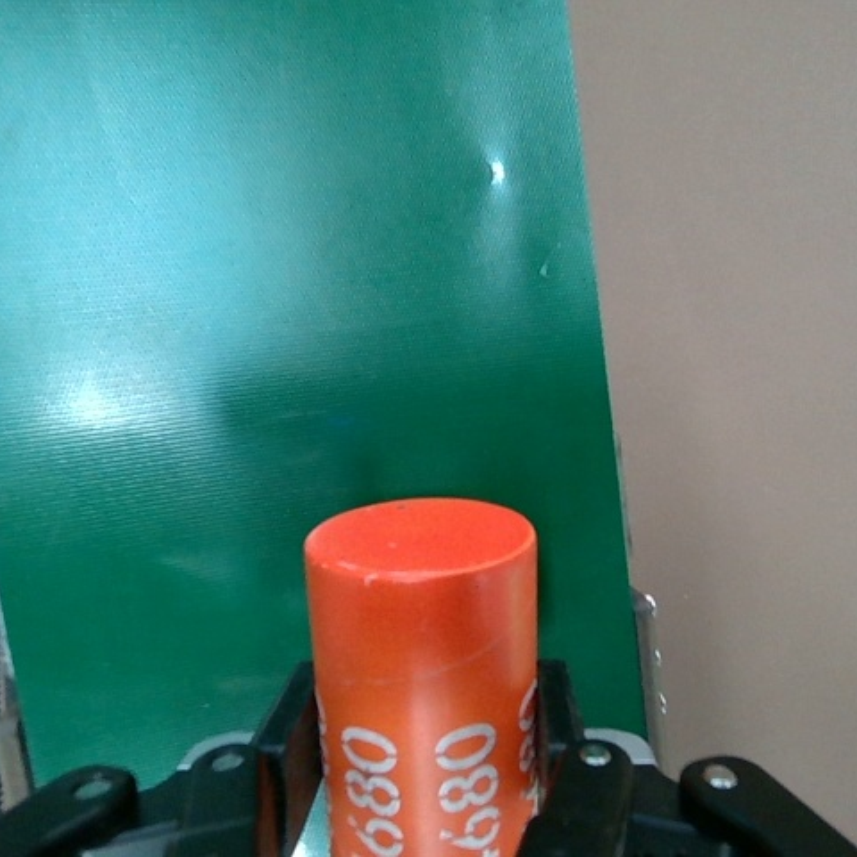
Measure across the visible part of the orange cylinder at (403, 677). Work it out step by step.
True size ~ 4.2 cm
Opposite edges: (316, 677), (536, 677)
Apparent size = 536 - 316 = 220 px
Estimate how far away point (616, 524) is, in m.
0.178
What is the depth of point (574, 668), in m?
0.179
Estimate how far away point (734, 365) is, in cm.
25.8
